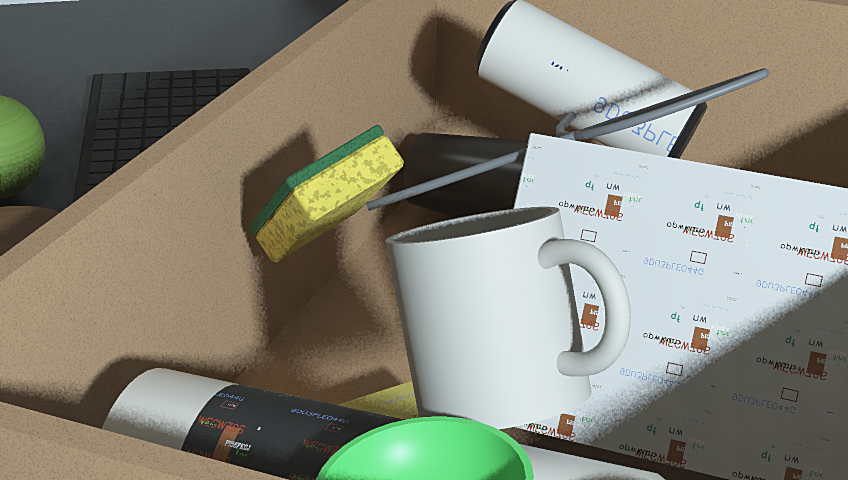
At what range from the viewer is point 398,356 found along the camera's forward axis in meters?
0.892

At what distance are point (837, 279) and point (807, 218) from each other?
3.3 cm

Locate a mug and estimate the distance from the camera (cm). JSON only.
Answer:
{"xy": [501, 316], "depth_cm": 60.0}

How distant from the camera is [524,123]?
1.075m

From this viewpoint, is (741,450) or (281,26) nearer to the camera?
(741,450)

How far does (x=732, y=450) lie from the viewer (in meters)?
0.737

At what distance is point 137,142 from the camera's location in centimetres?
111.9

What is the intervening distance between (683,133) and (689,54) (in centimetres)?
15.8

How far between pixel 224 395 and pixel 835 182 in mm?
517

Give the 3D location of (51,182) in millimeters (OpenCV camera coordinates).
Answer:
(-273, -42, 1097)

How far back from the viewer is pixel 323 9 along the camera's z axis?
1428 millimetres

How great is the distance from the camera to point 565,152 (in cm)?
78.1

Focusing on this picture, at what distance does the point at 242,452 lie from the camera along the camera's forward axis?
62.6 cm

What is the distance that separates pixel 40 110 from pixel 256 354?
423mm

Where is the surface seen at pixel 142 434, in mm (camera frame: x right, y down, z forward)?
(-121, 83, 641)

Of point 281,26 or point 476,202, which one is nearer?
point 476,202

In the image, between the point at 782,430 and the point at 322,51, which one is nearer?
the point at 782,430

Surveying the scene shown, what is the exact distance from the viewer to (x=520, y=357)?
1.977ft
